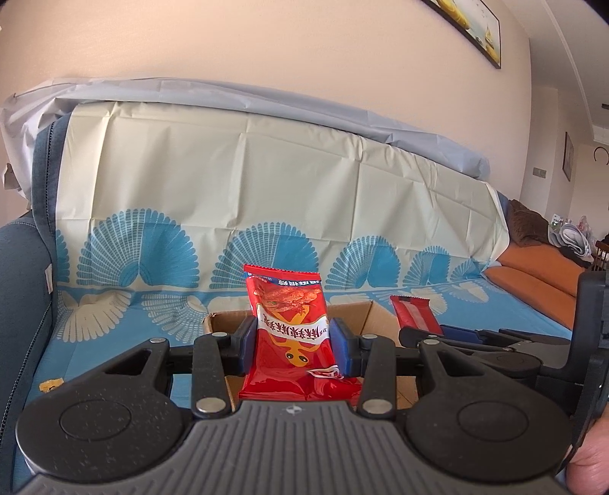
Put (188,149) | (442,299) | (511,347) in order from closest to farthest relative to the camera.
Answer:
(511,347)
(188,149)
(442,299)

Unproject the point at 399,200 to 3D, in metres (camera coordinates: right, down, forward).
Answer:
(0.320, -0.168, 0.821)

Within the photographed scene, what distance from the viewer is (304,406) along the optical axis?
2.39 inches

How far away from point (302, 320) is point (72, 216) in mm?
545

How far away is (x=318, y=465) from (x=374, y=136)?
0.863m

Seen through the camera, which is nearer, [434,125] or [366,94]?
[366,94]

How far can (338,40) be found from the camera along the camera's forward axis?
2.433 feet

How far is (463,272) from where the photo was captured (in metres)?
1.049

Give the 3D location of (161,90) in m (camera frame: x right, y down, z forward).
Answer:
(-0.293, -0.360, 0.491)

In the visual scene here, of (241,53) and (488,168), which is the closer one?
(241,53)

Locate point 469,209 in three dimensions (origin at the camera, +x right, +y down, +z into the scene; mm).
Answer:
(731, -191, 1023)

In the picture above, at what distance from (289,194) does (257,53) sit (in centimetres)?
44.8

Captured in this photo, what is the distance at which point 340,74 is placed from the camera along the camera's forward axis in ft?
2.568

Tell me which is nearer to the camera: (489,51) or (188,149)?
(188,149)

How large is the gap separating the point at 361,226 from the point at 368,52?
647 millimetres

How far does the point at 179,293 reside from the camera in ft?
1.843

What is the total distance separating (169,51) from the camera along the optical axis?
1.835ft

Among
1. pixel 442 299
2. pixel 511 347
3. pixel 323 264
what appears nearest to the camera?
pixel 511 347

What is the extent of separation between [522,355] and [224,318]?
0.334m

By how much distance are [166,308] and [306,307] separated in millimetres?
471

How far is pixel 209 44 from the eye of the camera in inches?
23.50

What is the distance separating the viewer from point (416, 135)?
896 mm

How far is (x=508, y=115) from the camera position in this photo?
4.119 feet
